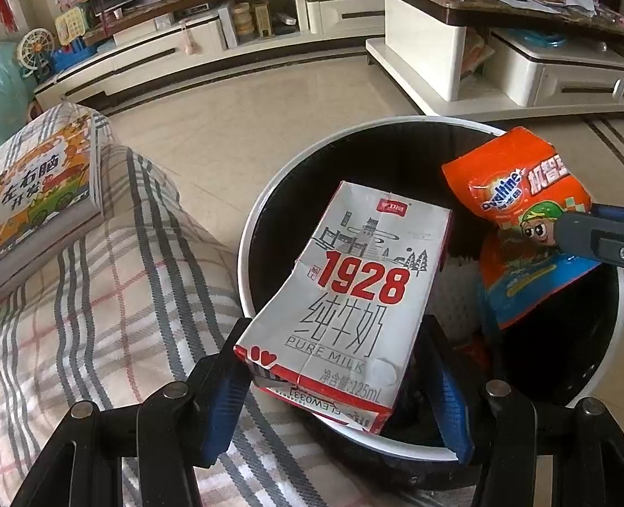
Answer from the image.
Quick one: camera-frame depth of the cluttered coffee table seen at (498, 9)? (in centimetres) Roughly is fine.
around 58 cm
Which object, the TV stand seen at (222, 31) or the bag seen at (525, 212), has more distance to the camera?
the TV stand
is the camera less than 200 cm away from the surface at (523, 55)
yep
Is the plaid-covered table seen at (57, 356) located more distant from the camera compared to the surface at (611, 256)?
yep
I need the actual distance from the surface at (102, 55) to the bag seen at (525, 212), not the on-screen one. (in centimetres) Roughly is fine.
around 182 cm
